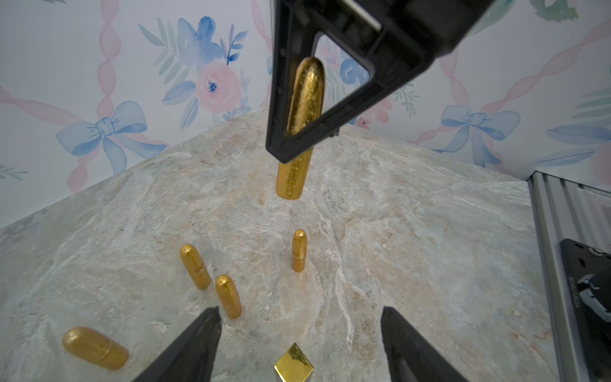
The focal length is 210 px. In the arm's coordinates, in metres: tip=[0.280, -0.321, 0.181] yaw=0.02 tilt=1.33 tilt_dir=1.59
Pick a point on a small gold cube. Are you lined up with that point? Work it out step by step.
Small gold cube: pixel (293, 368)
Spot straight below the gripper: (301, 373)
Offset right in the picture ≈ -0.006 m
Offset up in the picture ≈ 0.003 m
Picture right, in the arm's axes = (cos(yaw), sin(yaw)) = (cos(0.02), sin(0.02)) = (1.000, 0.020)
Picture up, in the arm's axes = (-sin(yaw), cos(yaw)) = (-0.020, 1.000)
Move = offset right × picture right + offset up × picture up = -0.006 × (1.000, 0.020) + 0.003 × (-0.020, 1.000) = (-0.006, 0.003) m
Goal = tip + move = (0.280, -0.321) + (-0.006, 0.003) = (0.274, -0.318) m
Distance to move = √((-0.006)² + 0.003²) = 0.007 m
Lined up (within 0.02 m)? 0.007 < 0.02, so yes
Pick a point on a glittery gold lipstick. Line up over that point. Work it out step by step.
Glittery gold lipstick: pixel (308, 90)
Spot straight below the gripper: (301, 373)
Offset right in the picture ≈ 0.003 m
Offset up in the picture ≈ 0.066 m
Picture right, in the arm's axes = (cos(yaw), sin(yaw)) = (cos(0.02), sin(0.02)) = (1.000, 0.020)
Picture up, in the arm's axes = (-sin(yaw), cos(yaw)) = (-0.020, 1.000)
Move = offset right × picture right + offset up × picture up = 0.003 × (1.000, 0.020) + 0.066 × (-0.020, 1.000) = (0.002, 0.066) m
Goal = tip + move = (0.280, -0.321) + (0.002, 0.066) = (0.282, -0.255) m
Distance to move = √(0.002² + 0.066²) = 0.066 m
Lined up before the move (within 0.02 m)? 0.066 ≥ 0.02, so no
